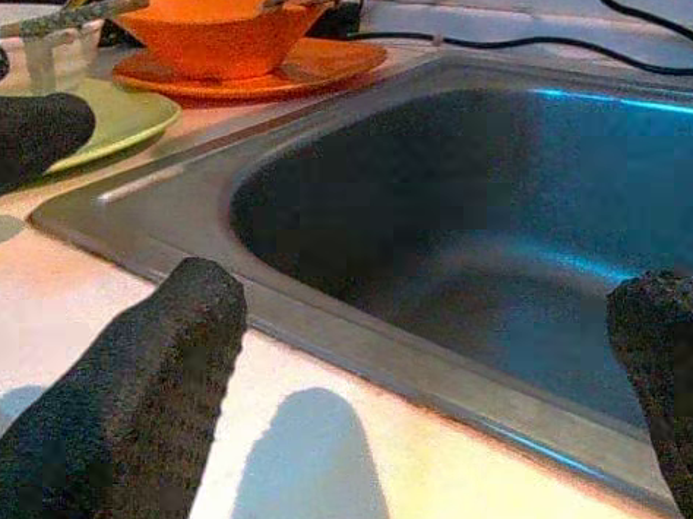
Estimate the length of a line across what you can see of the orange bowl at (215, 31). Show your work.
Physical size ≈ 12.7 cm
Endpoints: (124, 27), (299, 36)
Size in pixels = √((299 - 124)² + (36 - 27)²) = 175 px
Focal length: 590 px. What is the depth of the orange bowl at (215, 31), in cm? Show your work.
Distance from the camera = focal length × physical size / size in pixels = 590 × 12.7 / 175 = 42.8 cm
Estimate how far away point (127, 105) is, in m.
0.363
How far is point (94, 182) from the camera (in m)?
0.297
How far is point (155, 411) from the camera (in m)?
0.067
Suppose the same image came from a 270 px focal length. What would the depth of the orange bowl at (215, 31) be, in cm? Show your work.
Distance from the camera = focal length × physical size / size in pixels = 270 × 12.7 / 175 = 19.6 cm
